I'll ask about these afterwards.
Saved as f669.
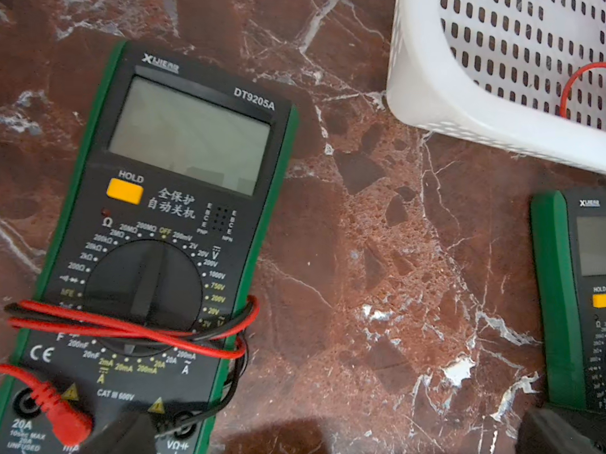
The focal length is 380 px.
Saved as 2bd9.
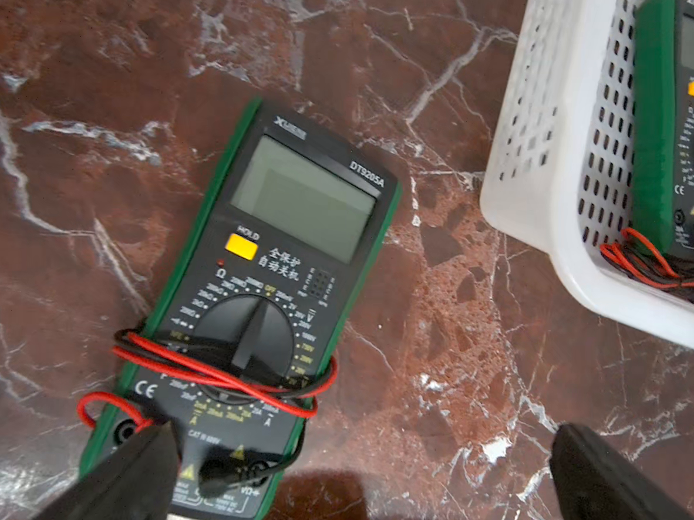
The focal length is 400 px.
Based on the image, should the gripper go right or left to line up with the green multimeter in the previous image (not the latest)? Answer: right
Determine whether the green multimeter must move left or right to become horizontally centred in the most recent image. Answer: left
